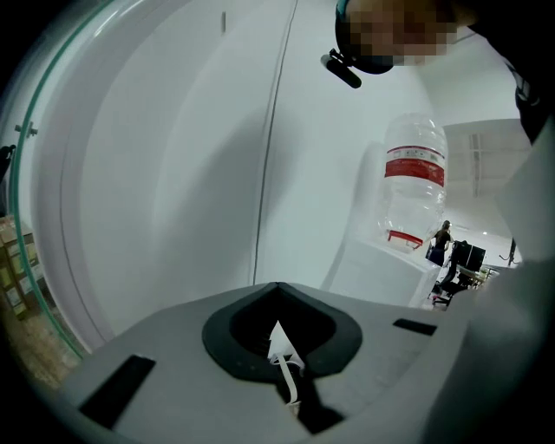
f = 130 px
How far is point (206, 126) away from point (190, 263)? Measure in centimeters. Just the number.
37
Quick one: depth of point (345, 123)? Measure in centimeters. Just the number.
37
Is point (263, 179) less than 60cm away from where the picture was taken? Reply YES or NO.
YES
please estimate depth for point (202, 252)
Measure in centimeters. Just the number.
33
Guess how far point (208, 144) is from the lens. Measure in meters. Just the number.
0.28
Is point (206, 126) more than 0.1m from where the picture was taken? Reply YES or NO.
YES
